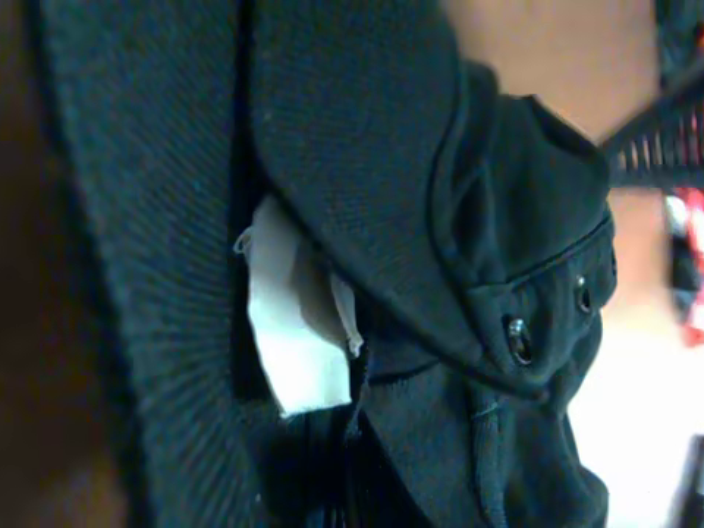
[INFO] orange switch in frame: no
[INFO] measured depth of the black cloth at (x=409, y=175) (inches): 4.8
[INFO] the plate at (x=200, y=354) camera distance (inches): not visible
